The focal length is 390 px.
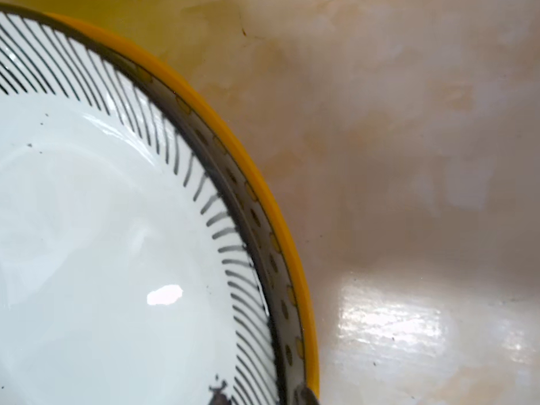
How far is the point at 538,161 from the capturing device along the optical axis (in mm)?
118

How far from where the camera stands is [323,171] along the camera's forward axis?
13.7cm

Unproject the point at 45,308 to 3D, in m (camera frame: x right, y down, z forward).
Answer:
(-0.093, 0.041, 0.159)

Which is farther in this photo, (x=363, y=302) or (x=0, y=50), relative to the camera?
(x=363, y=302)

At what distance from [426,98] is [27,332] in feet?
0.58

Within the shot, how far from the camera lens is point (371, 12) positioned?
0.12 meters

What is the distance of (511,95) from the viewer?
117mm

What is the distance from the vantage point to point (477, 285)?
131mm

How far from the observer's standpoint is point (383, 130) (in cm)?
12.9

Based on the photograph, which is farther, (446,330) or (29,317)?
(29,317)

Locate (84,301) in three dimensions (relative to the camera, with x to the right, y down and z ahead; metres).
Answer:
(-0.074, 0.036, 0.153)

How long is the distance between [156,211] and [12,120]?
0.206 feet

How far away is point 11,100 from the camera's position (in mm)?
132

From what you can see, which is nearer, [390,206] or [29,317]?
[390,206]

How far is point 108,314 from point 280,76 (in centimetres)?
10.7

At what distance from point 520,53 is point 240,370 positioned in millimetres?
126

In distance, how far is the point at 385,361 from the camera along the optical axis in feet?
0.48

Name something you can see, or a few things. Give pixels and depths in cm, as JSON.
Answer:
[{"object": "striped plate", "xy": [58, 251], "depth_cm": 15.0}]
